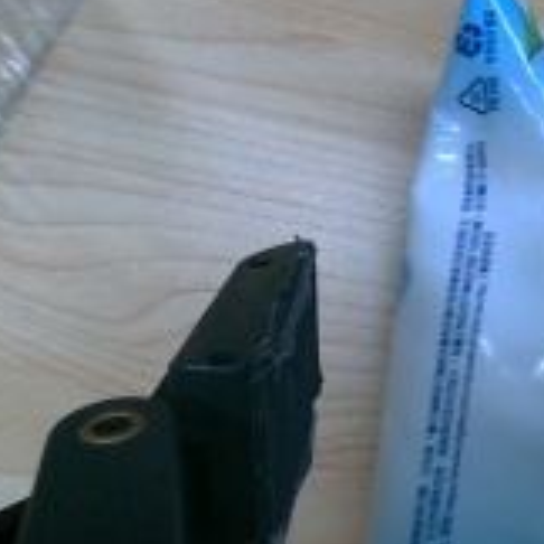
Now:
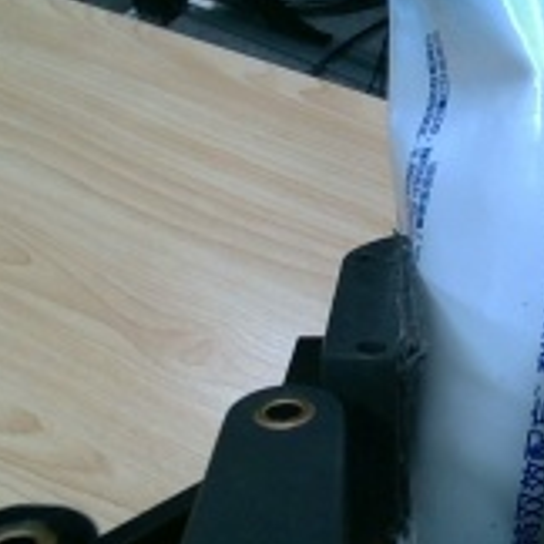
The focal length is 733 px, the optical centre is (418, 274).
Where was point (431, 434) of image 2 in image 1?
moved
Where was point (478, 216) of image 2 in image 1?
moved
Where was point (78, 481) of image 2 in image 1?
out of view
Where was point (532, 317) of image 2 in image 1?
moved
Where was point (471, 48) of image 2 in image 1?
moved
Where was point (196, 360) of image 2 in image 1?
out of view
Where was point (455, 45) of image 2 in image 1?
moved
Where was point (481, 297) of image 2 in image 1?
moved
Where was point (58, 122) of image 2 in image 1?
out of view
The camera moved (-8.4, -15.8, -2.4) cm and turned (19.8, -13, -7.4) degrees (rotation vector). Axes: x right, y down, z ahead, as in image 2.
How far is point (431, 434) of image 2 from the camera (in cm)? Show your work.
Match in image 1: it moved, so can't triangulate
Estimated depth ≈ 8.8 cm
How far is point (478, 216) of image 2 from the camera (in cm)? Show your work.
Match in image 1: it moved, so can't triangulate
Estimated depth ≈ 8.3 cm
